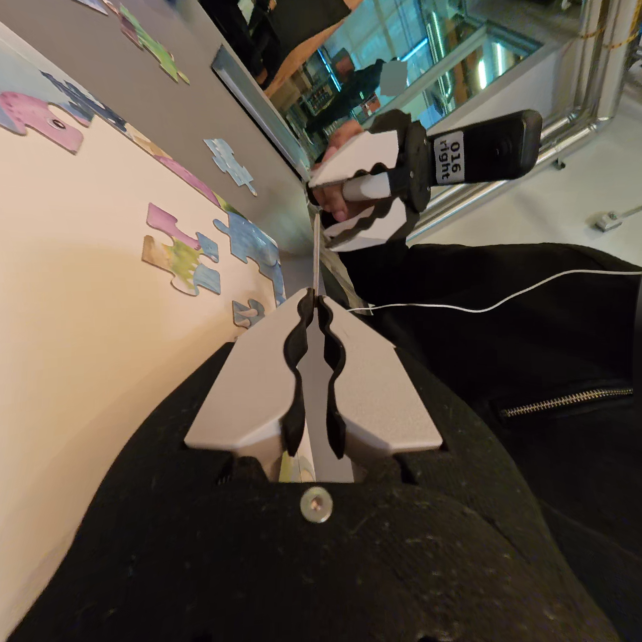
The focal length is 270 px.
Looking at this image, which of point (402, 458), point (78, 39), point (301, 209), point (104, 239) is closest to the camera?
point (402, 458)

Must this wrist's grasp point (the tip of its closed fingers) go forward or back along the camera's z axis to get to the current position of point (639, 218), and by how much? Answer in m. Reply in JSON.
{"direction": "forward", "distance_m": 1.946}

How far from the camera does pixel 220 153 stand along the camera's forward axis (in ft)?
0.869

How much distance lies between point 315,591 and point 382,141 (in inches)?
9.48

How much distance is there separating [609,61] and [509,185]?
3.074ft

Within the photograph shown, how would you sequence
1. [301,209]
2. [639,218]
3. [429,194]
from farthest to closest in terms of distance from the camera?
[639,218] > [301,209] > [429,194]

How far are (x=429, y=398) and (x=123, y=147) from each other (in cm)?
21.4

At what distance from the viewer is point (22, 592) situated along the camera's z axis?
0.223 feet

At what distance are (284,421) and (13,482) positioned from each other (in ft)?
0.255

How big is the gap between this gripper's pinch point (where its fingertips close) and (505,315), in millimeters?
248

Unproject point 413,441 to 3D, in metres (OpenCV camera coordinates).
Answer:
(0.022, 0.029, 0.065)

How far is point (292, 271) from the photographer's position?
287 mm

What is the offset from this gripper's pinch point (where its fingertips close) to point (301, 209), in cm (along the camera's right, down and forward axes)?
(-2.9, -15.1, 24.9)

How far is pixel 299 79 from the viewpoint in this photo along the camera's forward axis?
397.8 centimetres

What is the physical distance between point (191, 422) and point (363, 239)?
16.8 cm

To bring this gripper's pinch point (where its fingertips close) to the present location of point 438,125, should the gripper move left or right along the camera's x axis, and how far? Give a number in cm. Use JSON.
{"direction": "right", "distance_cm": 120.3}

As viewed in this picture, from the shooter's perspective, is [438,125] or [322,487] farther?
[438,125]

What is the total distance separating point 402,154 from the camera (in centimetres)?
22.7

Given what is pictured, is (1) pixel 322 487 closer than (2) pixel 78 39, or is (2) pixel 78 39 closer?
(1) pixel 322 487

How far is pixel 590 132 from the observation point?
2334 mm

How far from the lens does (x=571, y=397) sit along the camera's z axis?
0.742 feet

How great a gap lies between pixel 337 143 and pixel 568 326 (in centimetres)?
27.9

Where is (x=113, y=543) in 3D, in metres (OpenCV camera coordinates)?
(-0.037, 0.040, 0.048)

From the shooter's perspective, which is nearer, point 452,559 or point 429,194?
point 452,559

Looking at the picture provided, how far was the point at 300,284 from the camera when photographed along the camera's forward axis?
0.288 meters

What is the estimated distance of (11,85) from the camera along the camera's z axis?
122mm

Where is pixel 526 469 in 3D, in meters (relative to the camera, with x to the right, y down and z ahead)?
(0.162, 0.118, 0.213)
